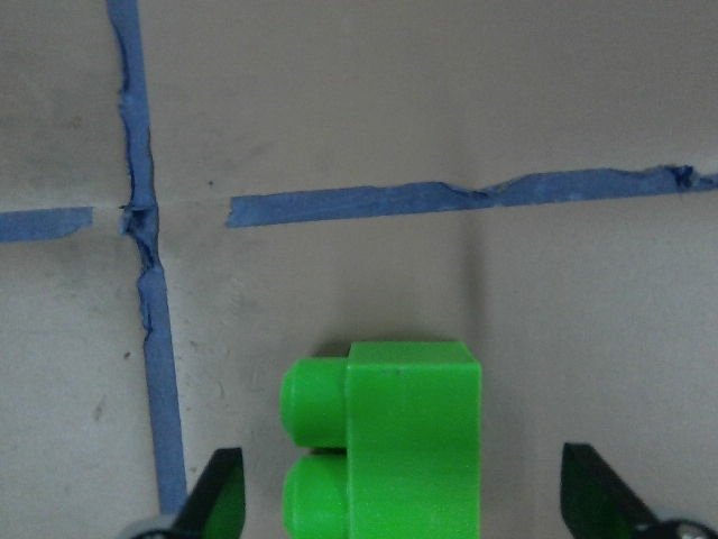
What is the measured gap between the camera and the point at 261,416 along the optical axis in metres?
0.179

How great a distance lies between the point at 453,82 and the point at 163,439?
0.155m

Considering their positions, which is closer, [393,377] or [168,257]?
[393,377]

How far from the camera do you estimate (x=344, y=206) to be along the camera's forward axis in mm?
173

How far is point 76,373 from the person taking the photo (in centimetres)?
17.9

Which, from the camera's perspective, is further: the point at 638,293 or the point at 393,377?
the point at 638,293

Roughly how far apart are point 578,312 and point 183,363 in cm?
13.4

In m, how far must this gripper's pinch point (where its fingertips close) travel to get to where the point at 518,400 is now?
0.047

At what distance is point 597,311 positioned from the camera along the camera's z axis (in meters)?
0.174

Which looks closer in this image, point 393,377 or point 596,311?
point 393,377

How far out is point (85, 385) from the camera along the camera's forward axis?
0.588 ft

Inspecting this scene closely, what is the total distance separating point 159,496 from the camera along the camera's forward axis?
18.2 centimetres

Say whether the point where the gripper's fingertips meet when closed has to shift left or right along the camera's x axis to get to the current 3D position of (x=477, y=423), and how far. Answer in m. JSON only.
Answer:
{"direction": "right", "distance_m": 0.020}

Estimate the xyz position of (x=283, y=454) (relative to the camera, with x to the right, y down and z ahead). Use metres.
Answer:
(-0.027, 0.064, 0.181)

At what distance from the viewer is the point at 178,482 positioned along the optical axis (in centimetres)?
18.2

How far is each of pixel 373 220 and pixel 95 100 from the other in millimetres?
99

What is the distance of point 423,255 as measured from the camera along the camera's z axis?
0.174 m

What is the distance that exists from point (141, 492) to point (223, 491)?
0.249 feet

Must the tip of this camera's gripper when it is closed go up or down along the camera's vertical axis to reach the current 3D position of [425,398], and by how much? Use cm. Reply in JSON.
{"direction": "up", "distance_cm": 2.2}

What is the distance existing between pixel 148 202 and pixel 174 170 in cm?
1.4

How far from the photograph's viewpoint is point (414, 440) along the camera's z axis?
0.475 ft

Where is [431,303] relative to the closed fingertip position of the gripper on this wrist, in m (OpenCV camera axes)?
(0.012, -0.046, 0.015)

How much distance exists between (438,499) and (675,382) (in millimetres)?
94

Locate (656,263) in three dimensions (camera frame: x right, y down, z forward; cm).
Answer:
(9.8, -0.2, 17.3)

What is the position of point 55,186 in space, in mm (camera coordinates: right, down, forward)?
(-102, -28, 174)
